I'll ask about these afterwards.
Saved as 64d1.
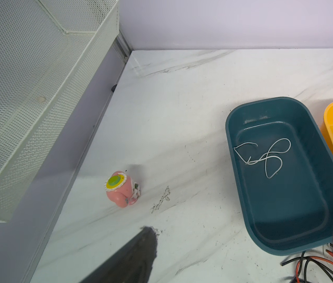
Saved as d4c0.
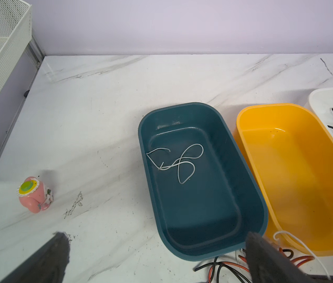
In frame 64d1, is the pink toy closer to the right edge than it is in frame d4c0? yes
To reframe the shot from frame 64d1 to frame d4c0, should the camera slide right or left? right
